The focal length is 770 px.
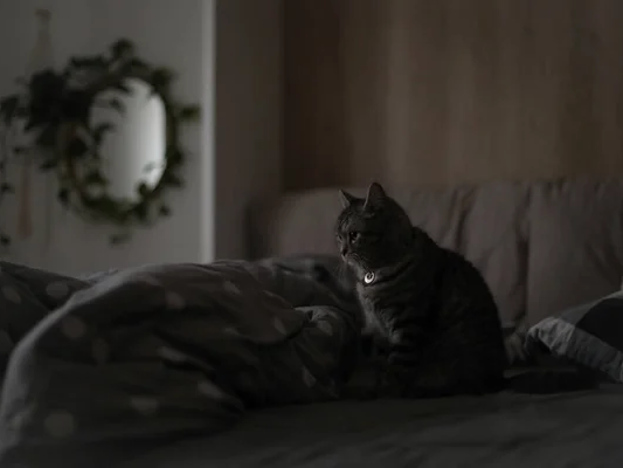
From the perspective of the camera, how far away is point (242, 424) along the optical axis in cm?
105

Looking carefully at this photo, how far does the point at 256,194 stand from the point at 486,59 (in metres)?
0.90

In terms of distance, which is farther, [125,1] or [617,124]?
[125,1]

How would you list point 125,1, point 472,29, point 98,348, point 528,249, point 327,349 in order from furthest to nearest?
1. point 125,1
2. point 472,29
3. point 528,249
4. point 327,349
5. point 98,348

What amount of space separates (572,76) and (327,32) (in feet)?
2.95

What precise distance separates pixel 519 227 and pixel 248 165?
102 centimetres

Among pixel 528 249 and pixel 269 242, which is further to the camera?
pixel 269 242

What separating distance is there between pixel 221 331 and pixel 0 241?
227 centimetres

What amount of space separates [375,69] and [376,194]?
120cm

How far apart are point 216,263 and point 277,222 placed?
3.56 feet

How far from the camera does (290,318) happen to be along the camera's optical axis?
1273mm

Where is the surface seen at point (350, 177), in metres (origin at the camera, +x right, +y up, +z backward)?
(0.13, 0.20, -2.69)

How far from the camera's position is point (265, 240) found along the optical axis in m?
2.57

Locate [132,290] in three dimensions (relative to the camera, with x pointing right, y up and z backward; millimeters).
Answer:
(-242, -77, -1047)

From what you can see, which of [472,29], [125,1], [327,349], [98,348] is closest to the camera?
[98,348]

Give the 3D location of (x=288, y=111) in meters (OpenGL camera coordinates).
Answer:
(-0.09, 0.45, -2.84)

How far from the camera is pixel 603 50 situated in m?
2.20

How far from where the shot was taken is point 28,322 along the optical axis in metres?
1.06

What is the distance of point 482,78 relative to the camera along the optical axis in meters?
2.41

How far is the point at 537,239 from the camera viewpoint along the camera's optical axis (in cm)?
201

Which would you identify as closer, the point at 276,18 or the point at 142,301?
the point at 142,301

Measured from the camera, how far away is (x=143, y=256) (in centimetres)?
282

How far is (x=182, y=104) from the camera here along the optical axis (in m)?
2.77
